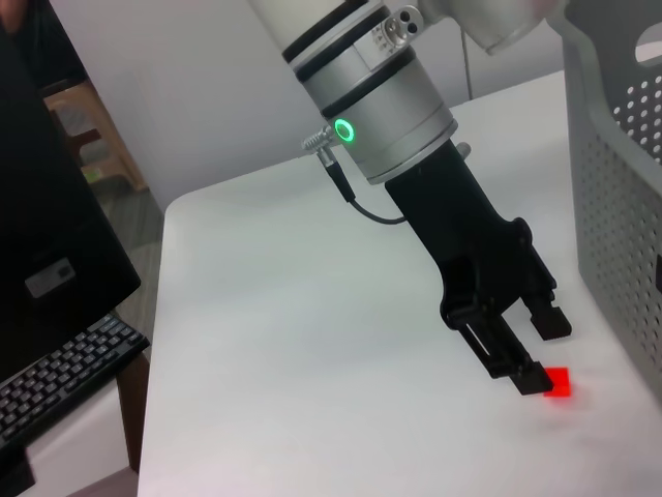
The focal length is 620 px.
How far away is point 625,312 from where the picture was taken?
0.36 m

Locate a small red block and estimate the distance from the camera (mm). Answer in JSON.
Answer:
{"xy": [559, 383], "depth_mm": 375}

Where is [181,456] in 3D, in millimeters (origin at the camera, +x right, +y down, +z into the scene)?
(-104, 136, 421)

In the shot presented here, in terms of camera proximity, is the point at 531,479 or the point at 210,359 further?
the point at 210,359

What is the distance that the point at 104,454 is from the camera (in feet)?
2.32

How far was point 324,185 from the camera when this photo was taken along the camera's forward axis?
63.2cm

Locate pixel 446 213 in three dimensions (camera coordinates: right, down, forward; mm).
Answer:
(56, -19, 321)

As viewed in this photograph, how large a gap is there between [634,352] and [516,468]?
0.10 metres

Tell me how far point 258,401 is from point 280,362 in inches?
1.34

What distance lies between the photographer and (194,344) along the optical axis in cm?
50.1

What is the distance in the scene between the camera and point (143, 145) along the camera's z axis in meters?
0.71

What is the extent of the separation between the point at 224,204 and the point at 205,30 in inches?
6.91

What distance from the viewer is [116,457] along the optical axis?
0.70 metres

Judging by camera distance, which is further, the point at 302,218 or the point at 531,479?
the point at 302,218

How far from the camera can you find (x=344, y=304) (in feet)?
1.61

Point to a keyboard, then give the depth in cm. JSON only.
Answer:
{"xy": [63, 383], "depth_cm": 77.9}

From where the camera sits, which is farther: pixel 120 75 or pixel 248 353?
pixel 120 75

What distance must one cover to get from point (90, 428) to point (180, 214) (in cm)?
28.6

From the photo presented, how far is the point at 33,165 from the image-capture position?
24.46 inches
